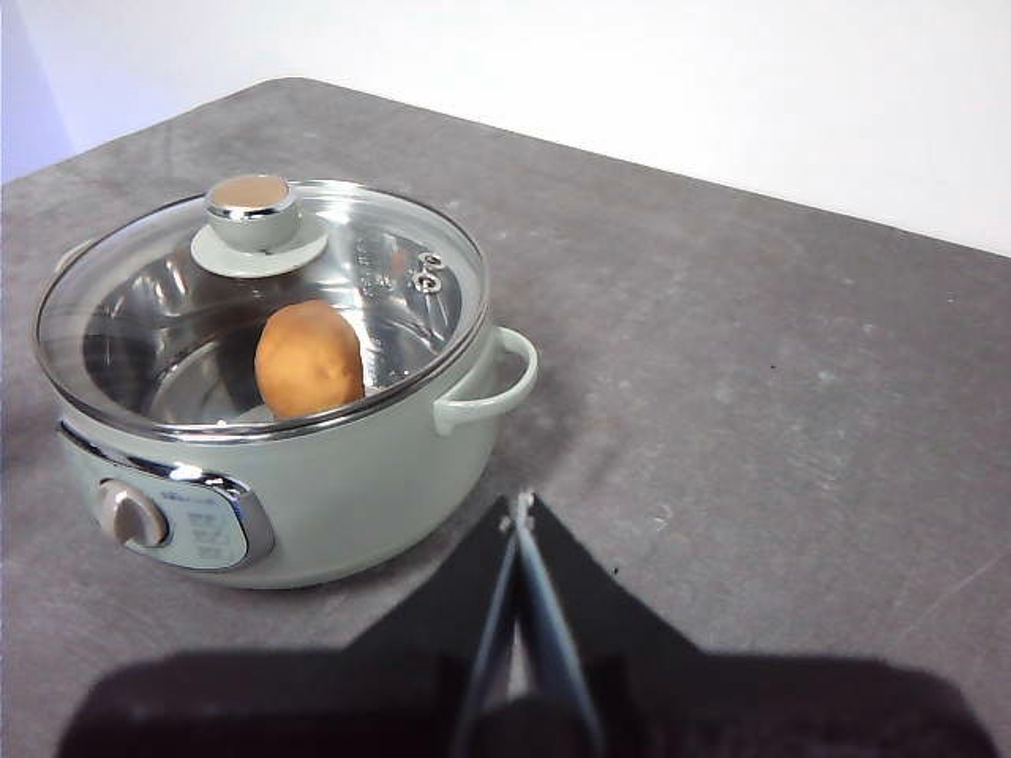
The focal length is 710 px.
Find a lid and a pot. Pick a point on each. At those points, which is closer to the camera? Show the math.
Lid: at (149, 324), depth ~ 44.1 cm
Pot: at (215, 488), depth ~ 32.8 cm
Depths: 32.8 < 44.1
Closer to the camera: pot
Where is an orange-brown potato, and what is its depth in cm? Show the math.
Pixel: (307, 351)
Opposite edges: (257, 370), (359, 344)
Apparent size = sqrt((359 - 257)**2 + (370 - 344)**2) = 105 px
Physical size ~ 6.0 cm
Depth = focal length * physical size / apparent size = 710 * 6.0 / 105 = 40.6 cm
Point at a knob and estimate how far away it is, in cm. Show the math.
Pixel: (131, 517)
Opposite edges: (98, 512), (160, 512)
Apparent size = 160 - 98 = 62 px
Physical size ~ 3.0 cm
Depth = focal length * physical size / apparent size = 710 * 3.0 / 62 = 34.4 cm
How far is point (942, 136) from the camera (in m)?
0.675
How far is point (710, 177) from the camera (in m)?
0.818
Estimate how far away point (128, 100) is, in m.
1.275
